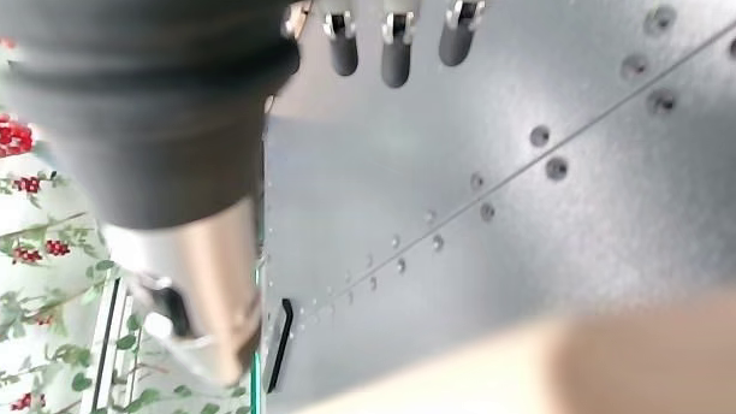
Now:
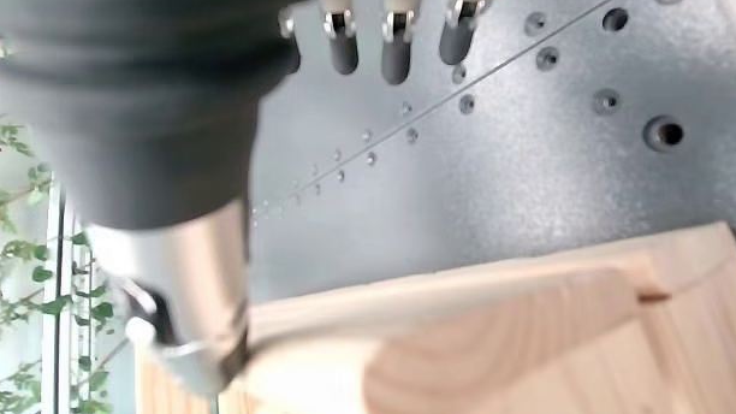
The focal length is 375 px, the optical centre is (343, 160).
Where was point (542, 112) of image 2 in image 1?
[666, 168]
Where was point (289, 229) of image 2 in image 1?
[340, 333]
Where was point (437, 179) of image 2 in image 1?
[526, 265]
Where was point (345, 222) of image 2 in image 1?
[408, 323]
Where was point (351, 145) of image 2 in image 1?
[412, 229]
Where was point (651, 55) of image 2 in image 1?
out of view
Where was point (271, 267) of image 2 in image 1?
[318, 382]
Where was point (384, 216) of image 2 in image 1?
[458, 314]
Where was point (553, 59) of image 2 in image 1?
[667, 104]
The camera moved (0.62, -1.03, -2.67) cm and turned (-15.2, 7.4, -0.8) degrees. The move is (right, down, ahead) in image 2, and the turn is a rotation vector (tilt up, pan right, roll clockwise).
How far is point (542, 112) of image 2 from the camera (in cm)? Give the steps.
Same point in image 1: (666, 168)
Lens distortion: small
Without the rotation = (666, 168) rotated by (15.2, -7.4, 0.8) degrees = (597, 75)
Parallax in x = 597 − 542 = 55 px
Pixels from centre = 597 − 343 = 254 px
Depth = (focal length × move right − pixels from centre × move ahead) ÷ parallax = (375 × 0.62 − 254 × (-2.67)) ÷ 55 = (232.5 − (-678.18)) ÷ 55 = 910.68 ÷ 55 = 16.6 cm
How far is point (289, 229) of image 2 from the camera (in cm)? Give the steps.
Same point in image 1: (340, 333)
Lens distortion: small
Without the rotation = (340, 333) rotated by (15.2, -7.4, 0.8) degrees = (292, 224)
Parallax in y = 224 − 229 = -5 px, too small to triangulate
Depth by eye ≈ 37.9 cm
